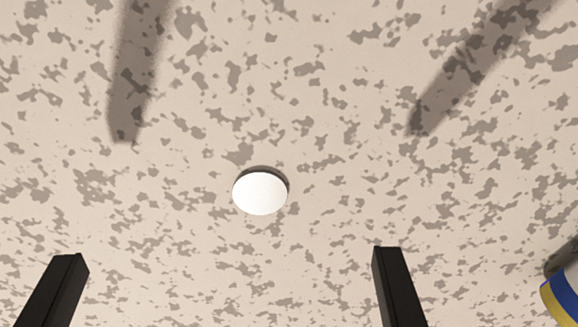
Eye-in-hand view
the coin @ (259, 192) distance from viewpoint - 167 mm
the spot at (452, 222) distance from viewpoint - 180 mm
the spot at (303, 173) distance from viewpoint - 165 mm
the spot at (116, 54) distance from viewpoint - 137 mm
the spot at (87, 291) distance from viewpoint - 199 mm
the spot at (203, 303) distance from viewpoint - 206 mm
